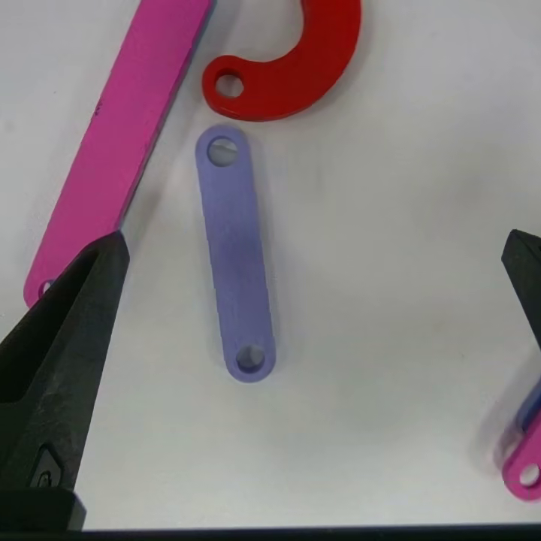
Q1. How wide does the hand have to open to take the long blue holed strip at pixel (225, 177)? Tell me briefly.
A1. Approximately 0.7 inches.

Q2. In the real world, how long is the long blue holed strip at pixel (225, 177)? Tell me briefly.
A2. Around 3.4 inches long.

